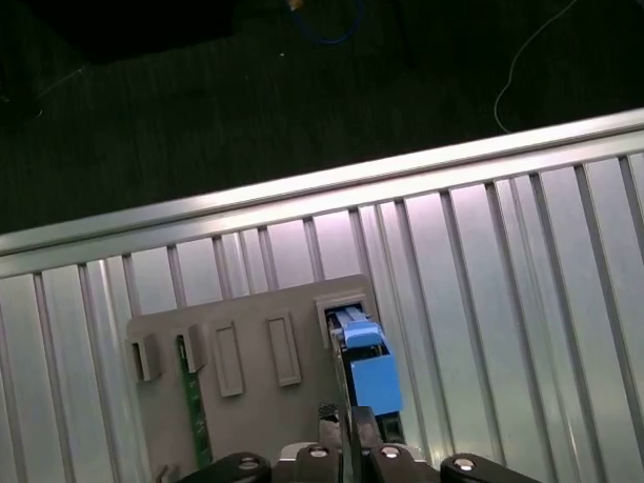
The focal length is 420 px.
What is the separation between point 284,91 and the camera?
116.3 cm

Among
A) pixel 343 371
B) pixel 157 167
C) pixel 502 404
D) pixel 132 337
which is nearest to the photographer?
pixel 343 371

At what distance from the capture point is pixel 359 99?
1.162 meters

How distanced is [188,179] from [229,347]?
0.895 m

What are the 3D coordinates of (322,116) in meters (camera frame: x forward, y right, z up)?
(1.157, 0.001, 0.348)

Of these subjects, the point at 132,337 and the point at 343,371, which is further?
the point at 132,337

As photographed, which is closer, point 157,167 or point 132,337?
point 132,337

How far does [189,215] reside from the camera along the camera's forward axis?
0.357 m

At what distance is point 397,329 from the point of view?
35.1 cm

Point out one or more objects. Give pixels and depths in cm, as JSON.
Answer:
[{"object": "thin green circuit-board strip", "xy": [192, 406], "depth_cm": 31.7}]

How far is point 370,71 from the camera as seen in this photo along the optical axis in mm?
1168

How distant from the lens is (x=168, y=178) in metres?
1.141

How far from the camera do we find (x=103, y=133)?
3.778 feet

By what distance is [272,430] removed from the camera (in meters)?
0.338

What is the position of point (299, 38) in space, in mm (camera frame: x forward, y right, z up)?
(1174, -64, 575)

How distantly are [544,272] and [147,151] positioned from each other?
1.077 meters

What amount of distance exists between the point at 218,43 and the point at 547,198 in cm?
108.2

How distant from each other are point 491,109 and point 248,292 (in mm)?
1056
